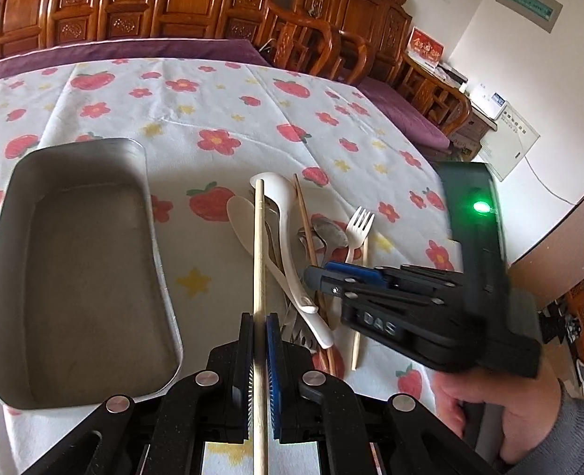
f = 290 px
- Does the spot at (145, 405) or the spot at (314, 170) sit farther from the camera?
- the spot at (314, 170)
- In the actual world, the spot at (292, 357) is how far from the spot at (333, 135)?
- 0.427 m
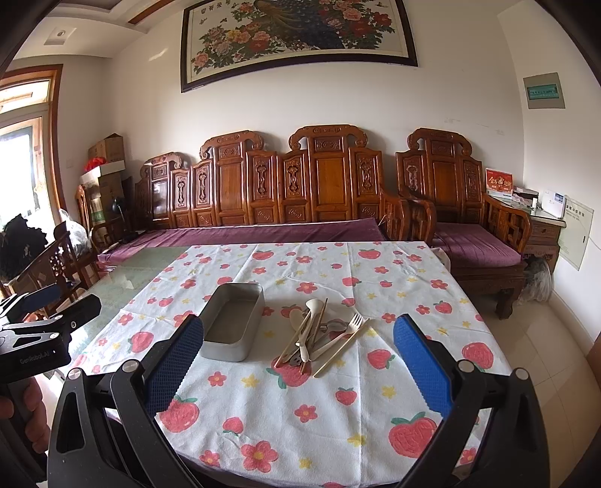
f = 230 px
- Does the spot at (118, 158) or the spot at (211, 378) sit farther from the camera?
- the spot at (118, 158)
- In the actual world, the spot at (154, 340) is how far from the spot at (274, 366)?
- 0.314 m
